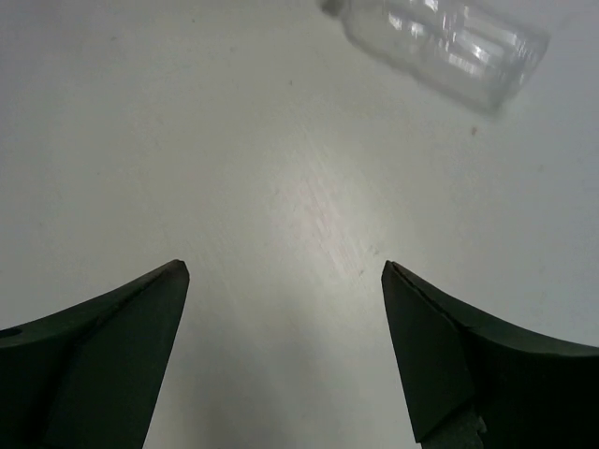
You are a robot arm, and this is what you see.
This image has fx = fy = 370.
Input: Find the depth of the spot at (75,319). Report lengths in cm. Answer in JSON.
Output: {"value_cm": 9}
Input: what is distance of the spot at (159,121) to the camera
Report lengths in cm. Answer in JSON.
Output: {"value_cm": 36}
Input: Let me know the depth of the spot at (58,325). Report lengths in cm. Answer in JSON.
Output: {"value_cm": 8}
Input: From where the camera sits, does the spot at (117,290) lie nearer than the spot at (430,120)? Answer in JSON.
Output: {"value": true}
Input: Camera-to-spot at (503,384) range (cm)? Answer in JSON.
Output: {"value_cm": 6}
